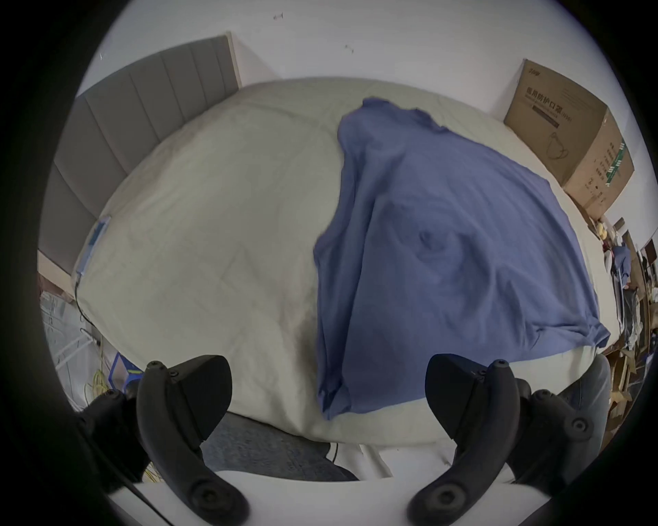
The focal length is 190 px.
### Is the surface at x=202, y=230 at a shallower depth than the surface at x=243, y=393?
no

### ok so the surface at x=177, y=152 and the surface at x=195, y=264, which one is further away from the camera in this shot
surface at x=177, y=152

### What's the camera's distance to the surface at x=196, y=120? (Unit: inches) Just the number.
18.1

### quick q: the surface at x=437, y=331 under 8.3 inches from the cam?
yes

